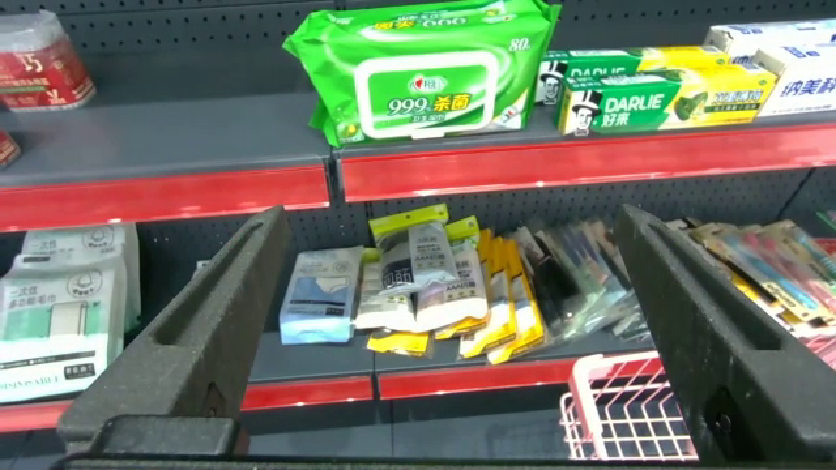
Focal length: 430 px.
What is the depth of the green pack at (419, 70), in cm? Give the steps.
True size ≈ 18.2 cm
Opposite edges: (311, 79), (539, 62)
Apparent size = √((539 − 311)² + (79 − 62)²) = 229 px
Distance from the camera = focal length × true size / apparent size = 430 × 18.2 / 229 = 34.2 cm
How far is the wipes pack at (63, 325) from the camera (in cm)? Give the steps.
True size ≈ 21.5 cm
Opposite edges: (63, 253), (63, 393)
Apparent size = 393 − 253 = 140 px
Distance from the camera = focal length × true size / apparent size = 430 × 21.5 / 140 = 66.0 cm
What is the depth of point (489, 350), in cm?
65.3
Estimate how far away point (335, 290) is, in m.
0.72
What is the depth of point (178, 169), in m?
0.38
